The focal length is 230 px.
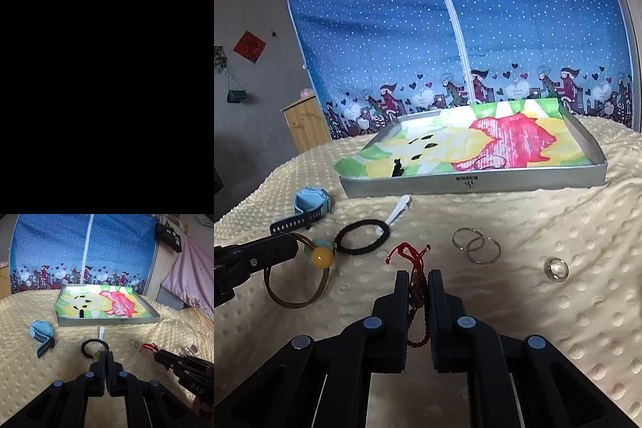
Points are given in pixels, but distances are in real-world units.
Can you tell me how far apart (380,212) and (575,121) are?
0.33 metres

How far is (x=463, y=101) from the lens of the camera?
2.710ft

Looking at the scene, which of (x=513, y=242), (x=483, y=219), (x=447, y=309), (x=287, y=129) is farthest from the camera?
(x=287, y=129)

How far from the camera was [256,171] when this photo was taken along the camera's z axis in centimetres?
174.0

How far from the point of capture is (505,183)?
23.8 cm

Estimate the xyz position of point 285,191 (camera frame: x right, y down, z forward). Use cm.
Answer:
(-27.7, -4.6, 39.0)

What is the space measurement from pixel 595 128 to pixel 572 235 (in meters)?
0.28

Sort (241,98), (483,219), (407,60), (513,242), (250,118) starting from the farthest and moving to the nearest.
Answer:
(250,118), (241,98), (407,60), (483,219), (513,242)

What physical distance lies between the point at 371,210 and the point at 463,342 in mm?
221

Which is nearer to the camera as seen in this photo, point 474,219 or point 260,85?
point 474,219

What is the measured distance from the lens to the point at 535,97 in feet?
2.38

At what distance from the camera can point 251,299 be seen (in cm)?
17.7

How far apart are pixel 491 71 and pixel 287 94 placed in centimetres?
220.7

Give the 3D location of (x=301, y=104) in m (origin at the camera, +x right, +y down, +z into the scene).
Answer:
(-0.819, -0.726, 1.234)

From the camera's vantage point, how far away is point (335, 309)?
6.24 inches

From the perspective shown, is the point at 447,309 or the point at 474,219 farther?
the point at 474,219

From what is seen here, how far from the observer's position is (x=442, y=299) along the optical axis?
91 mm

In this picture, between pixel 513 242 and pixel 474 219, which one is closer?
pixel 513 242

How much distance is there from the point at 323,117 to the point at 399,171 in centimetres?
105.4

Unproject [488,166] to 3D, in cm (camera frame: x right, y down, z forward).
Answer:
(7.9, -6.2, 29.2)

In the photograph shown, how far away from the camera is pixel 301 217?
0.25 meters

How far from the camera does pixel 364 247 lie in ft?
0.68

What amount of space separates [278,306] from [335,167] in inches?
8.12
